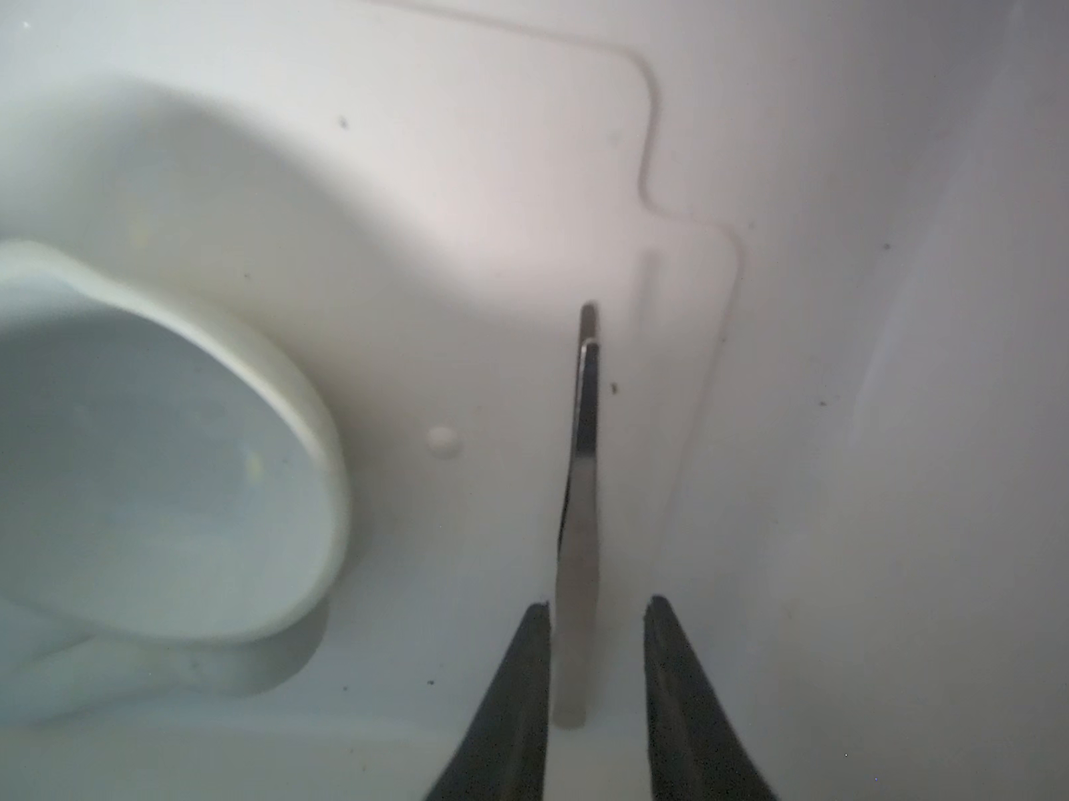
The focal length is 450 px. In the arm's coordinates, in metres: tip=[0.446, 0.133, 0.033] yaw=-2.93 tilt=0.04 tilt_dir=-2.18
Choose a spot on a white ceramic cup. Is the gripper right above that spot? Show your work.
White ceramic cup: at (139, 471)
Where the gripper would land: (583, 565)
Offset right in the image ≈ -0.079 m
Offset up in the image ≈ 0.035 m
Image right, in the arm's axes = (cos(yaw), sin(yaw)) = (cos(-2.93), sin(-2.93)) = (-0.978, -0.210)
Image up, in the arm's axes = (-sin(yaw), cos(yaw)) = (0.210, -0.978)
Move = offset right · image right + offset up · image up = -0.079 · (-0.978, -0.210) + 0.035 · (0.210, -0.978) = (0.085, -0.018) m
Target = tip + move = (0.446, 0.133) + (0.085, -0.018) = (0.531, 0.115) m
Length of the move = √(0.085² + (-0.018)²) = 0.087 m
Lined up (within 0.02 m)? 0.087 ≥ 0.02, so no
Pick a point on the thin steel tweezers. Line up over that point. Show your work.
Thin steel tweezers: at (581, 486)
Where the gripper would land: (583, 565)
Offset right in the image ≈ 0.000 m
Offset up in the image ≈ 0.023 m
Image right, in the arm's axes = (cos(yaw), sin(yaw)) = (cos(-2.93), sin(-2.93)) = (-0.978, -0.210)
Image up, in the arm's axes = (-sin(yaw), cos(yaw)) = (0.210, -0.978)
Move = offset right · image right + offset up · image up = 0.000 · (-0.978, -0.210) + 0.023 · (0.210, -0.978) = (0.005, -0.022) m
Target = tip + move = (0.446, 0.133) + (0.005, -0.022) = (0.451, 0.111) m
Length of the move = √(0.005² + (-0.022)²) = 0.023 m
Lined up already (within 0.02 m)? 0.023 ≥ 0.02, so no
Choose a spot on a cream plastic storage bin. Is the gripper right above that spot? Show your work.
Cream plastic storage bin: at (951, 348)
Where the gripper would land: (583, 565)
Offset right in the image ≈ 0.072 m
Offset up in the image ≈ 0.051 m
Image right, in the arm's axes = (cos(yaw), sin(yaw)) = (cos(-2.93), sin(-2.93)) = (-0.978, -0.210)
Image up, in the arm's axes = (-sin(yaw), cos(yaw)) = (0.210, -0.978)
Move = offset right · image right + offset up · image up = 0.072 · (-0.978, -0.210) + 0.051 · (0.210, -0.978) = (-0.060, -0.065) m
Target = tip + move = (0.446, 0.133) + (-0.060, -0.065) = (0.386, 0.068) m
Length of the move = √((-0.060)² + (-0.065)²) = 0.088 m
Lined up (within 0.02 m)? 0.088 ≥ 0.02, so no
